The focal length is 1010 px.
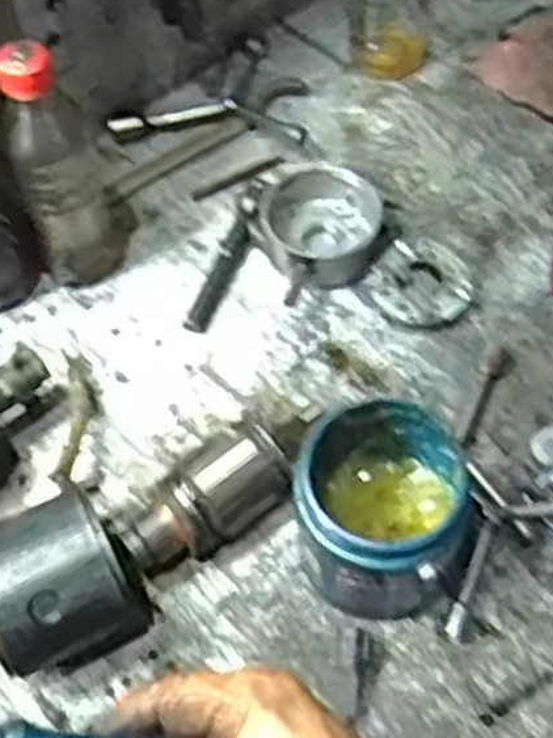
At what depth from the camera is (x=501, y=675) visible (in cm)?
57.1

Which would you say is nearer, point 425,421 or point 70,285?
point 425,421

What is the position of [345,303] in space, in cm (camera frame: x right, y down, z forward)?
(4.8, -4.6, 70.3)

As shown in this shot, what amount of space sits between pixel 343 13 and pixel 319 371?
35.0cm

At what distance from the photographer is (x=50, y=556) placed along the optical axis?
0.527 m

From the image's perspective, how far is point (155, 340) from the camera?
27.19 inches

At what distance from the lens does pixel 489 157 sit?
771mm

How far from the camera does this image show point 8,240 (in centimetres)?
66.4

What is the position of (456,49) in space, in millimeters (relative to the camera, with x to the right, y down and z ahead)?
(152, -270, 831)

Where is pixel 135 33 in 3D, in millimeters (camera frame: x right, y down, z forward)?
(-105, -250, 743)

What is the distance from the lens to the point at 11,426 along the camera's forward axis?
668mm

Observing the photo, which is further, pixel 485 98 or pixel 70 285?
pixel 485 98

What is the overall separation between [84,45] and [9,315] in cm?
20.1

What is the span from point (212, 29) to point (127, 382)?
310 millimetres

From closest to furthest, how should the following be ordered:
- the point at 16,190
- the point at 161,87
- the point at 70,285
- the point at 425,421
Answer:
1. the point at 425,421
2. the point at 16,190
3. the point at 70,285
4. the point at 161,87

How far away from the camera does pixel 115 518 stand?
24.72 inches

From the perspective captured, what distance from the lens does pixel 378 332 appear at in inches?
27.29

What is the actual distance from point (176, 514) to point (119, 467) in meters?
0.082

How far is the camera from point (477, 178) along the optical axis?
2.492ft

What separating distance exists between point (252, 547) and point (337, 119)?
362 millimetres

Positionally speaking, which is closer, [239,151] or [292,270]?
[292,270]

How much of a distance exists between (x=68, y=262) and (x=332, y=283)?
181mm

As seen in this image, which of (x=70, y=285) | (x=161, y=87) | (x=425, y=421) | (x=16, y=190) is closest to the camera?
(x=425, y=421)
